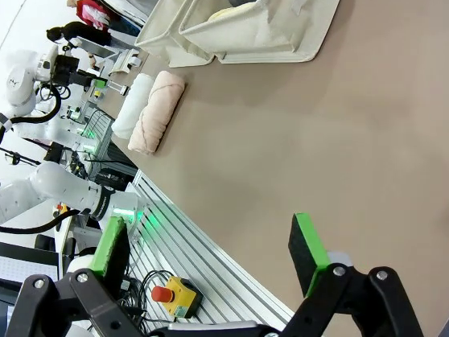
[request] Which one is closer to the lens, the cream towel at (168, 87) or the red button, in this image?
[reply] The red button
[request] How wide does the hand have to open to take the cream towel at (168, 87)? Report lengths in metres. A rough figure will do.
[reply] ~0.07 meters
